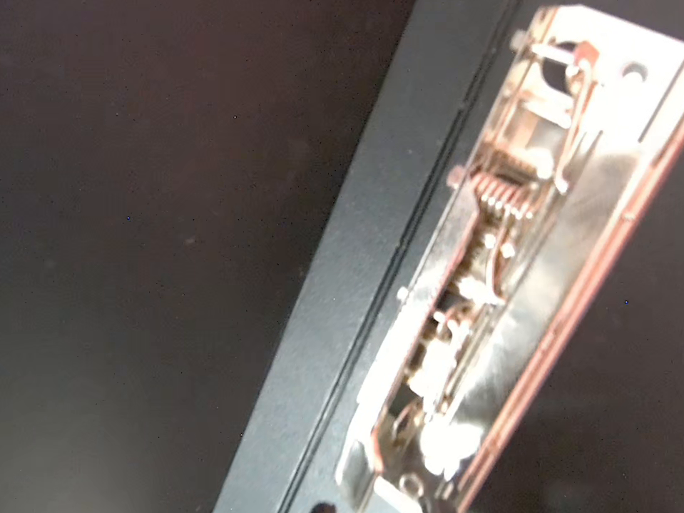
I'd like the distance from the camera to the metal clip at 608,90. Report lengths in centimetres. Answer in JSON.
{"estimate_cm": 8.2}
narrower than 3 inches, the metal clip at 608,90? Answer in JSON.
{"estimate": true}
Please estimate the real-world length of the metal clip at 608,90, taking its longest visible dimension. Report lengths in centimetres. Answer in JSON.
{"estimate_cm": 10.7}
